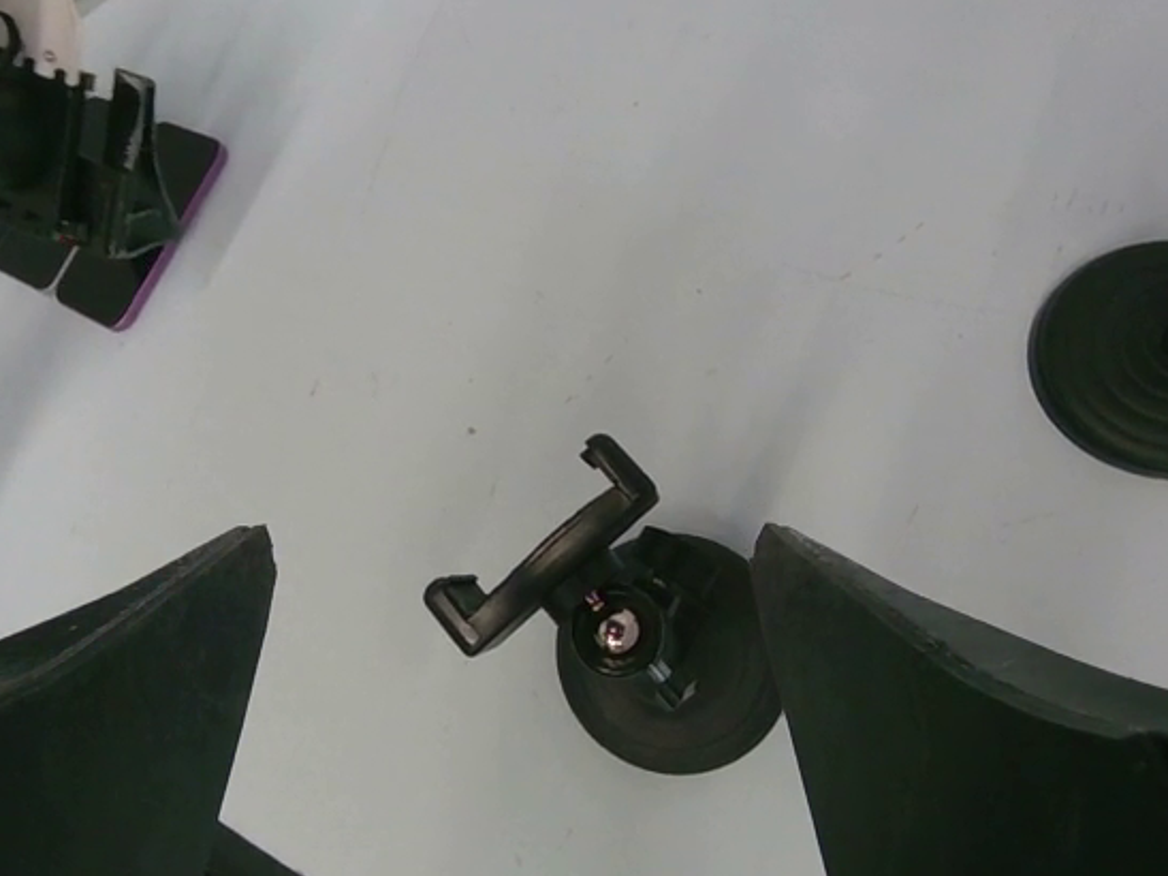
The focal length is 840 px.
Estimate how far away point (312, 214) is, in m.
0.533
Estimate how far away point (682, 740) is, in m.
0.382
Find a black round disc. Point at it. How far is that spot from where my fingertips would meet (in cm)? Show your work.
Where the fingertips would meet: pixel (511, 540), depth ≈ 14.9 cm
Black round disc: pixel (1113, 332), depth ≈ 37.4 cm
Ahead = object depth - fingertip depth = 37.4 - 14.9 = 22.5 cm
Right of the fingertips ≈ 27.1 cm
Down from the fingertips ≈ -6.8 cm
Straight-line distance = √(ahead² + right² + down²) = √(22.5² + 27.1² + (-6.8)²) = 35.9 cm
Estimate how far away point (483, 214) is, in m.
0.498
